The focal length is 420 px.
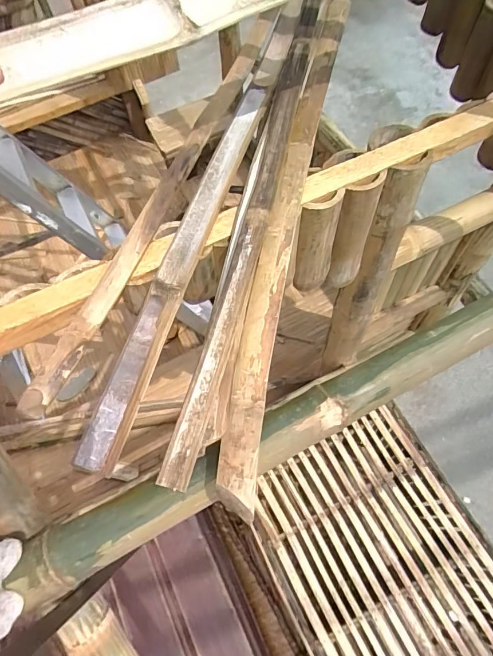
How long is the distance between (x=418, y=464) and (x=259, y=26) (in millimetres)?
1298

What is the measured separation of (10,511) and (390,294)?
1.065 meters

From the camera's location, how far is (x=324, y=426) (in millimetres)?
514

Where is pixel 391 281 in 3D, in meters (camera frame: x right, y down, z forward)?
(0.405, -0.130, 1.170)

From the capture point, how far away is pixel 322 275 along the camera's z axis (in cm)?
79.7

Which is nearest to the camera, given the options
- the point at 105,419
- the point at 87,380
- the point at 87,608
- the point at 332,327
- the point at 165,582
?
the point at 105,419

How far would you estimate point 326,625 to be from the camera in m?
1.219

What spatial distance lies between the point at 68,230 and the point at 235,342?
3.044 ft

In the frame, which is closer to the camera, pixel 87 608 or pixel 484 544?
pixel 87 608

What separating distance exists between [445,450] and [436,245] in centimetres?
175.1

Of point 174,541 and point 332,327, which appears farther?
point 174,541

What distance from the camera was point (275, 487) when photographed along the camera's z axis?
1.377 metres

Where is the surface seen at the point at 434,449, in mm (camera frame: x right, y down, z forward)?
(1032, 664, 2314)

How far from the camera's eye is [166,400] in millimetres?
1764

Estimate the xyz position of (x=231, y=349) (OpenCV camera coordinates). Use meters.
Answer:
(-0.017, 0.025, 0.490)

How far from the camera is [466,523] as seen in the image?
1.290 meters

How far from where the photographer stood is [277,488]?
1.376 meters

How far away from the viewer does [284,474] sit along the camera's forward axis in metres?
1.381

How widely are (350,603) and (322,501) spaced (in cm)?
27.6

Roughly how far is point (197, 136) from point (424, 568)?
4.297ft

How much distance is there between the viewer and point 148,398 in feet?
5.931

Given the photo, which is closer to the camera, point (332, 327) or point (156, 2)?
point (156, 2)

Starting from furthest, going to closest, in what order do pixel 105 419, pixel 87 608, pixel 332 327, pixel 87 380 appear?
pixel 87 380 → pixel 332 327 → pixel 87 608 → pixel 105 419
